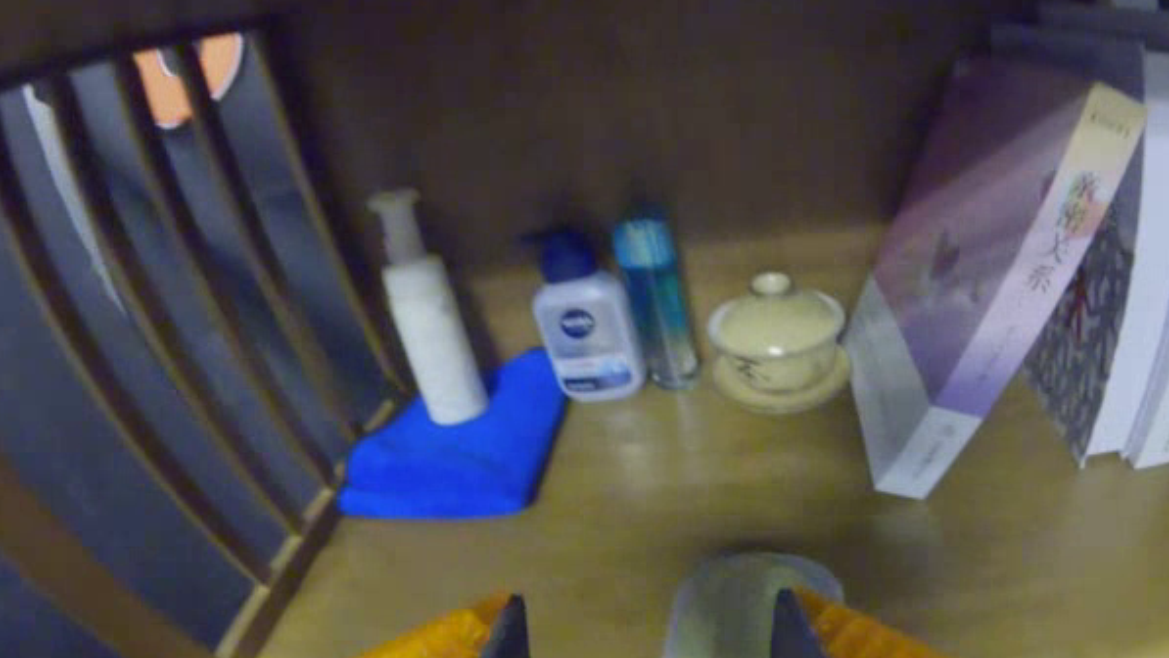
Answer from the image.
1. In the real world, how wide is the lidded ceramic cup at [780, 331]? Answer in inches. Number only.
3.0
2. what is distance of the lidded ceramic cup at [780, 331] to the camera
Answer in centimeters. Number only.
36.6
